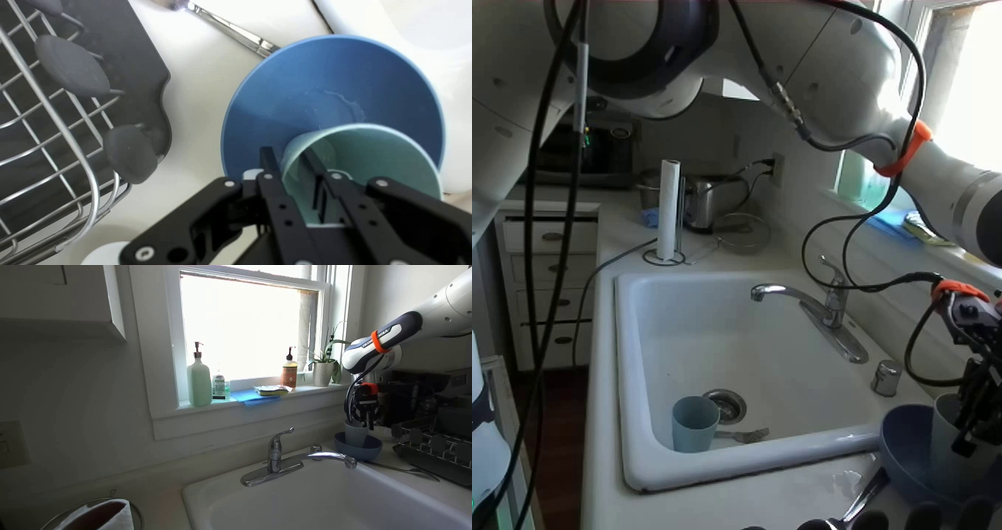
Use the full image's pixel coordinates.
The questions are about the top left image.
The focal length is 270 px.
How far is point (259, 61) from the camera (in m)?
0.266
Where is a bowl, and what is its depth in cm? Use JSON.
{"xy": [254, 121], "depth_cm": 25.0}
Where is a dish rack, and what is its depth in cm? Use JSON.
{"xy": [66, 129], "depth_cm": 17.7}
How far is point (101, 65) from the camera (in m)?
0.258
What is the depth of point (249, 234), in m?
0.308
